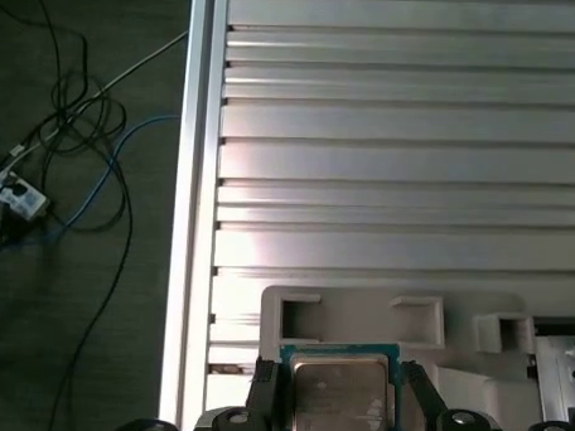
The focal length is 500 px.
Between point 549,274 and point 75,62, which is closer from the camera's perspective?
point 549,274

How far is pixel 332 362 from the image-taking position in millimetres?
152

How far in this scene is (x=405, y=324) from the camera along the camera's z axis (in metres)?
0.412

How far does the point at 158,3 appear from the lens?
1448 millimetres

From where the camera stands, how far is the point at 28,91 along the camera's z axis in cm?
140.0

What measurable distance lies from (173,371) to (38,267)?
3.388 ft

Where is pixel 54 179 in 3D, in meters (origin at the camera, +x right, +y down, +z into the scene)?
(-0.620, -0.097, 1.345)

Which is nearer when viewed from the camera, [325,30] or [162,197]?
[325,30]

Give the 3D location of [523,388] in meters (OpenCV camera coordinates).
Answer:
(0.128, 0.094, 0.269)

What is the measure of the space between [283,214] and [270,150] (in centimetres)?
6.2

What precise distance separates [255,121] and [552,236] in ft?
0.941

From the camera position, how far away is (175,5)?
4.736 feet

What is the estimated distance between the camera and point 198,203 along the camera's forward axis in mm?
452

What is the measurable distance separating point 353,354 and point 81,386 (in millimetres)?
1249

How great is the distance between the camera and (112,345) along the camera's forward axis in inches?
49.21

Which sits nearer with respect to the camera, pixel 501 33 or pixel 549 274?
pixel 549 274

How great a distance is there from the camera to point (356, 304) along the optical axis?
0.417 m

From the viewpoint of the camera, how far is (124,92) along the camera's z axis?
1395 mm

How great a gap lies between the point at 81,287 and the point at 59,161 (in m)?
0.348

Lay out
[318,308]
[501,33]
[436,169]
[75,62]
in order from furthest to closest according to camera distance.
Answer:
[75,62], [501,33], [436,169], [318,308]

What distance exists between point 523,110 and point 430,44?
0.110 metres

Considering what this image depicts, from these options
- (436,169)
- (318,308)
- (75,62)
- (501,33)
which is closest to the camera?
(318,308)

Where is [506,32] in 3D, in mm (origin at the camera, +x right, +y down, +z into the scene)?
(218, -183, 479)
